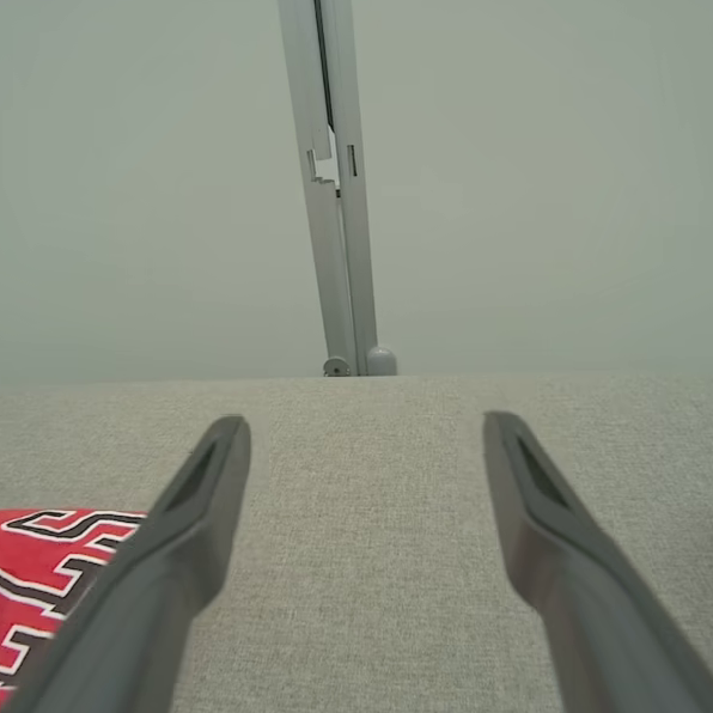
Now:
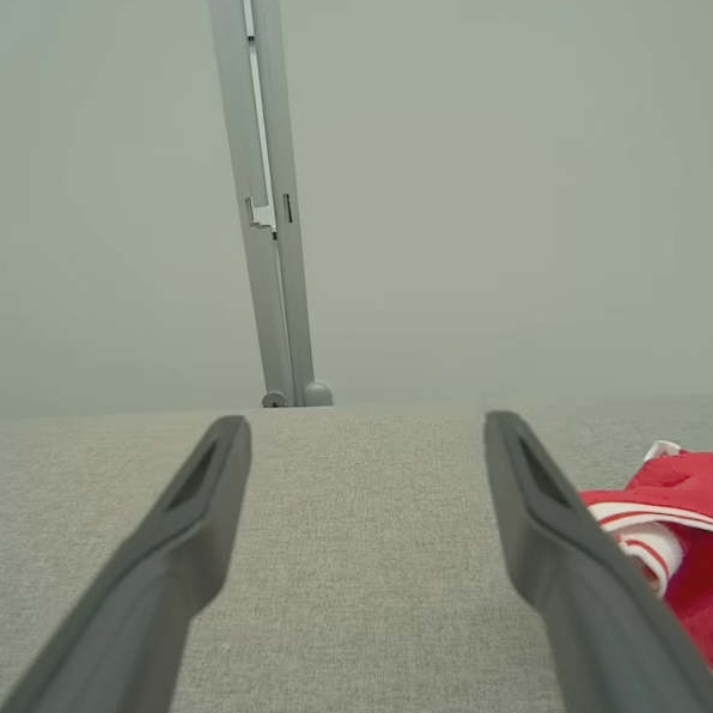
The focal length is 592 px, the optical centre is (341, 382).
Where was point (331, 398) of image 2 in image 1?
[395, 366]
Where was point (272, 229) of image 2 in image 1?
[335, 185]
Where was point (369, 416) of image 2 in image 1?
[441, 389]
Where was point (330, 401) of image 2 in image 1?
[395, 369]
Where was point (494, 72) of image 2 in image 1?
[586, 0]
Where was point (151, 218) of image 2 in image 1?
[209, 174]
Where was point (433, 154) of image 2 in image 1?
[513, 97]
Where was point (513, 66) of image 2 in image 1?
out of view
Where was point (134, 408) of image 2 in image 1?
[195, 372]
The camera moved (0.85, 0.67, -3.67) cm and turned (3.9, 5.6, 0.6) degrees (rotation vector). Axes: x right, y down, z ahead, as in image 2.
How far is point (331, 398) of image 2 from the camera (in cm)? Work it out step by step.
Match in image 1: (395, 366)
Lens distortion: small
Without the rotation = (395, 366) rotated by (-3.9, -5.6, -0.6) degrees = (337, 406)
Disparity in y = 406 − 398 = 8 px, too small to triangulate
Depth ≈ 84.3 cm
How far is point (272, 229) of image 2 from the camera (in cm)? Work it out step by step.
Match in image 1: (335, 185)
Lens distortion: small
Without the rotation = (335, 185) rotated by (-3.9, -5.6, -0.6) degrees = (276, 228)
Disparity in x = 276 − 272 = 4 px, too small to triangulate
Depth ≈ 74.2 cm
